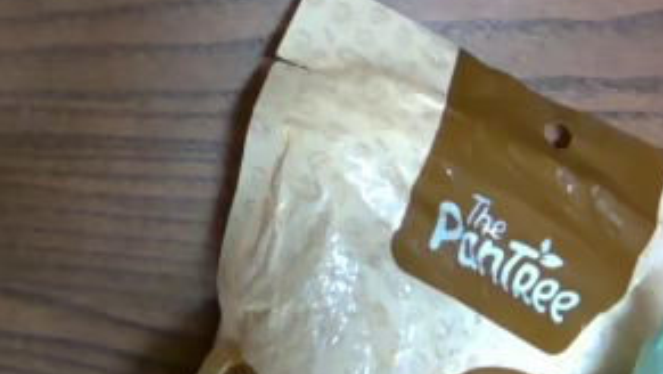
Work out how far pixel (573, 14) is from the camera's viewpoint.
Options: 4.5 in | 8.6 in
8.6 in
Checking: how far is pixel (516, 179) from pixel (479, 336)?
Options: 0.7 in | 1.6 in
1.6 in
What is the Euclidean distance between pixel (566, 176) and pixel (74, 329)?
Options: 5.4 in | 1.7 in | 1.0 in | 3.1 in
5.4 in
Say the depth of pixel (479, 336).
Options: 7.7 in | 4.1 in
7.7 in
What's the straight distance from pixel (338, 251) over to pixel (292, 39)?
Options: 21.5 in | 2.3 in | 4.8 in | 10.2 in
2.3 in
